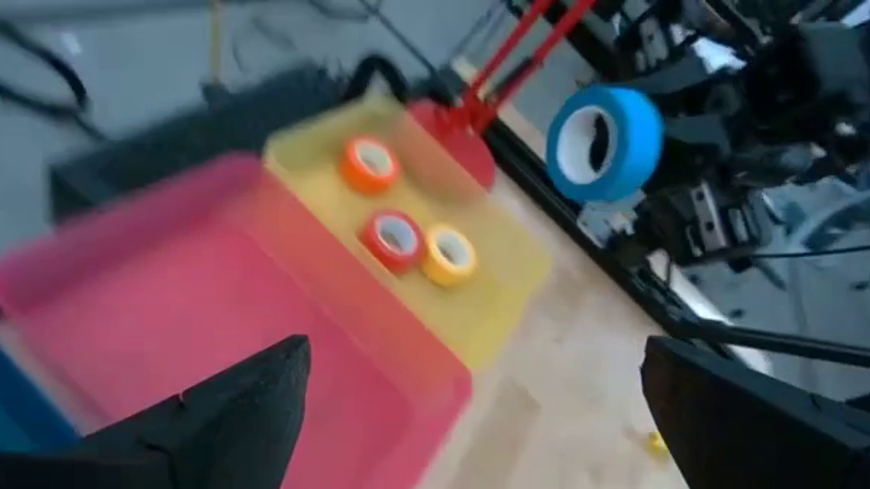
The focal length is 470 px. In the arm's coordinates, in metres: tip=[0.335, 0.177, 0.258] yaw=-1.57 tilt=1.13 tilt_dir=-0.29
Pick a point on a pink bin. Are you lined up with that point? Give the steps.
Pink bin: at (177, 336)
Spot straight below the gripper: below the image
Error right in the image: about -0.066 m
Error up in the image: about 0.119 m
Image right, in the arm's axes = (cos(yaw), sin(yaw)) = (cos(-1.57), sin(-1.57)) = (0.001, -1.000)
Image up, in the arm's axes = (-sin(yaw), cos(yaw)) = (1.000, 0.001)
Move = error right * image right + error up * image up = -0.066 * (0.001, -1.000) + 0.119 * (1.000, 0.001) = (0.119, 0.066) m
New position = tip + move = (0.335, 0.177) + (0.119, 0.066) = (0.454, 0.243) m
Distance to move = sqrt(0.119^2 + 0.066^2) = 0.136 m
Lined up (within 0.02 m)? 0.136 >= 0.02, so no
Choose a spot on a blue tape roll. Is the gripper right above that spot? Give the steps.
Blue tape roll: at (605, 139)
Spot straight below the gripper: below the image
Error right in the image: about 0.114 m
Error up in the image: about 0.180 m
Image right, in the arm's axes = (cos(yaw), sin(yaw)) = (cos(-1.57), sin(-1.57)) = (0.001, -1.000)
Image up, in the arm's axes = (-sin(yaw), cos(yaw)) = (1.000, 0.001)
Move = error right * image right + error up * image up = 0.114 * (0.001, -1.000) + 0.180 * (1.000, 0.001) = (0.180, -0.114) m
New position = tip + move = (0.335, 0.177) + (0.180, -0.114) = (0.515, 0.063) m
Distance to move = sqrt(0.180^2 + (-0.114)^2) = 0.213 m
Lined up (within 0.02 m)? 0.213 >= 0.02, so no
